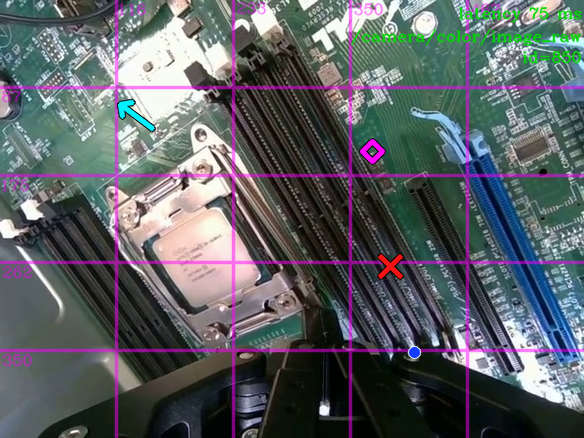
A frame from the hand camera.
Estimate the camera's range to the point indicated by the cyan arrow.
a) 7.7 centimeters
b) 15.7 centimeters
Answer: b
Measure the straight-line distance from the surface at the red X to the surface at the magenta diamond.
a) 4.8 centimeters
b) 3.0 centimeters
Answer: a
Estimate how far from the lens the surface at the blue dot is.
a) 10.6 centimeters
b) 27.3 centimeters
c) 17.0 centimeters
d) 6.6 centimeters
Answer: a
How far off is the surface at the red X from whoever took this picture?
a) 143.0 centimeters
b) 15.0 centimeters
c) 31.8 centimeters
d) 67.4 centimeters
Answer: b
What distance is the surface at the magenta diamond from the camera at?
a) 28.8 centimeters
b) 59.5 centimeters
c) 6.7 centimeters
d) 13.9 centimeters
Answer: d
